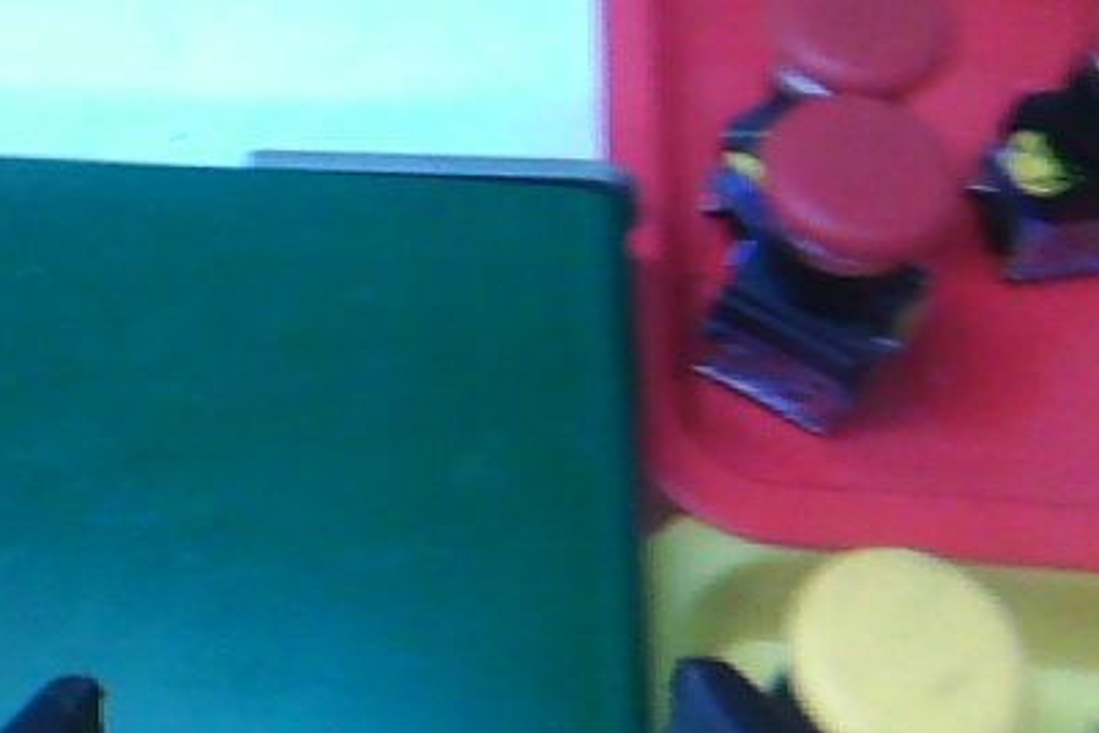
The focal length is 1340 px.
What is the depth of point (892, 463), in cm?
31.6
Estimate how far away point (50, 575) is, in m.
0.24
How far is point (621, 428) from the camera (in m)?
0.25
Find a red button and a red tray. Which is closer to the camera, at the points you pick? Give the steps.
Red button: pixel (859, 20), depth ≈ 28.0 cm
Red tray: pixel (1073, 422), depth ≈ 32.0 cm
Compare the depths: 28.0 < 32.0
Closer to the camera: red button
